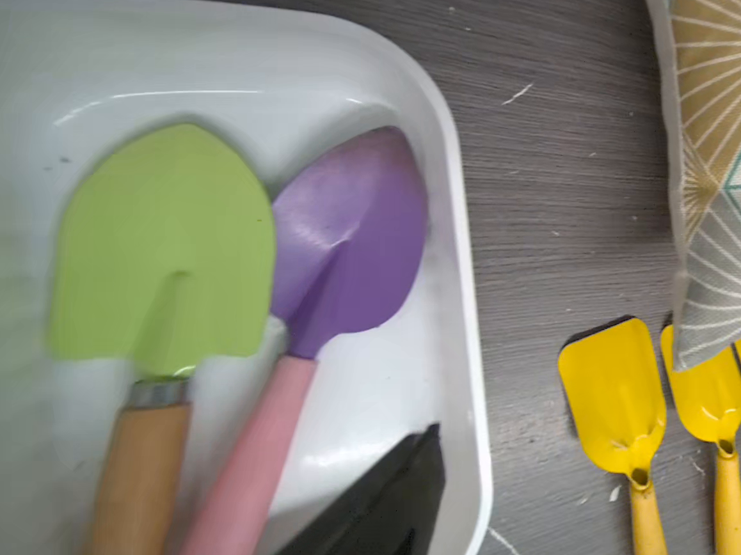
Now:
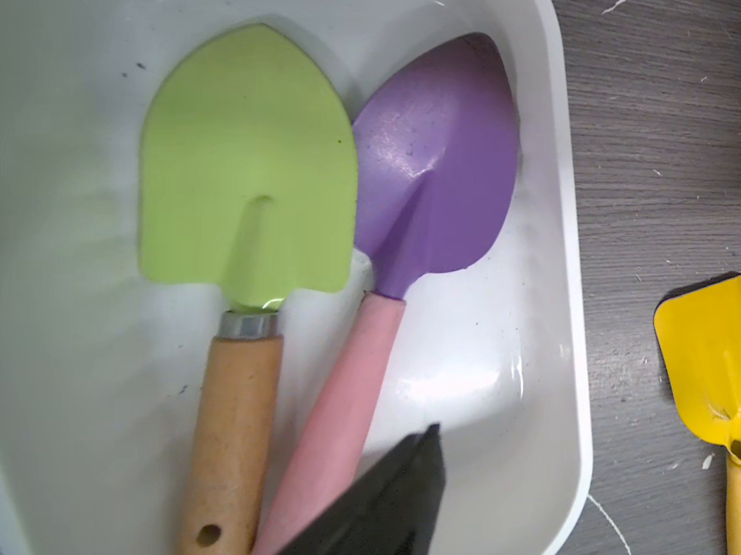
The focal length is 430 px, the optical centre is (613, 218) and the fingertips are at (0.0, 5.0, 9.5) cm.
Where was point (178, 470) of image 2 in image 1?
[70, 548]
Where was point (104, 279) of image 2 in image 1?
[7, 361]
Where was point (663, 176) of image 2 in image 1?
[561, 236]
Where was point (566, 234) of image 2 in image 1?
[464, 291]
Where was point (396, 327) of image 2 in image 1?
[308, 385]
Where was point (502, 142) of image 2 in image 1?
[412, 215]
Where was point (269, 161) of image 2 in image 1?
[187, 240]
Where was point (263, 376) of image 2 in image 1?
[170, 441]
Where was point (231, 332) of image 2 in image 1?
[140, 400]
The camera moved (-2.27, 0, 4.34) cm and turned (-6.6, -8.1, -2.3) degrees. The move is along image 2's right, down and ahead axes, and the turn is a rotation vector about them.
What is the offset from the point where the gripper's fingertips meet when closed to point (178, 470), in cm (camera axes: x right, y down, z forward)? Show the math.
In image 1: (70, 548)
Lens distortion: small, but non-square pixels can throw off triangulation
Depth ≈ 16.5 cm
Right of the camera ≈ -16.8 cm
Down from the camera ≈ 9.1 cm
From the fingertips = (right, down, depth) − fingertips = (-16.8, 9.1, 16.5) − (0.0, 5.0, 9.5) = (-16.8, 4.1, 7.0) cm
Between the fingers? no
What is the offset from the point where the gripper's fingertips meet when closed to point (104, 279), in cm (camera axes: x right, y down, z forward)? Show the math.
In image 1: (7, 361)
Lens distortion: small
Without the rotation = (7, 361) rotated by (6.6, 8.1, 2.3) degrees = (167, 271)
Disparity in x = 167 − 104 = 63 px
Pixels from centre = 167 − 613 = -446 px
Depth = (focal length × move right − pixels from centre × move ahead) / disparity = (430 × (-2.27) − (-446) × 4.34) / 63 = (-976.1 − (-1935.64)) / 63 = 959.54 / 63 = 15.2 cm
Right of the camera = (x − centre x) × depth / focal length = (104 − 613) × 15.2 / 430 = -18.0 cm
Down from the camera = (y − centre y) × depth / focal length = (279 − 218) × 15.2 / 430 = 2.2 cm
From the fingertips = (right, down, depth) − fingertips = (-18.0, 2.2, 15.2) − (0.0, 5.0, 9.5) = (-18.0, -2.8, 5.7) cm
Between the fingers? no
